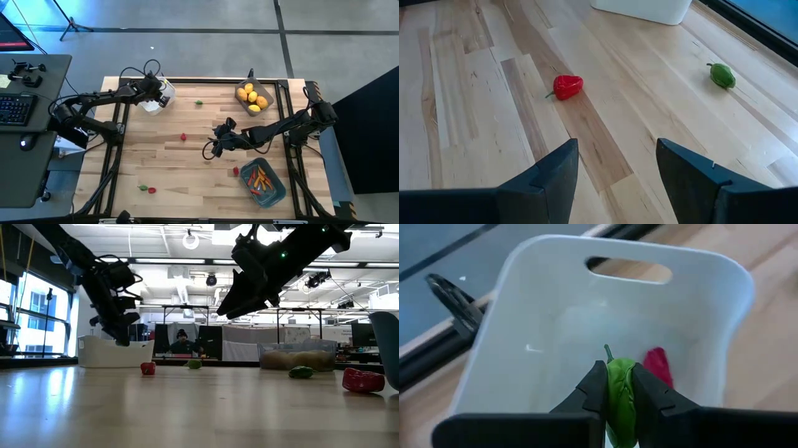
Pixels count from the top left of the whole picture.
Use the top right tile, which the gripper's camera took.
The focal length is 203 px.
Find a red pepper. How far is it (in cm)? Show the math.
Location: (567, 86)
Edge pixels: (563, 99), (565, 75)
Apparent size = sqrt((565 - 563)**2 + (99 - 75)**2) = 24 px
Real size ~ 3.1 cm
Depth = focal length * real size / apparent size = 203 * 3.1 / 24 = 26.2 cm
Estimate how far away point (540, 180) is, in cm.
6.2
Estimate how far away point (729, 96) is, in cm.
27.5
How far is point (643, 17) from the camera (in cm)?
36.7
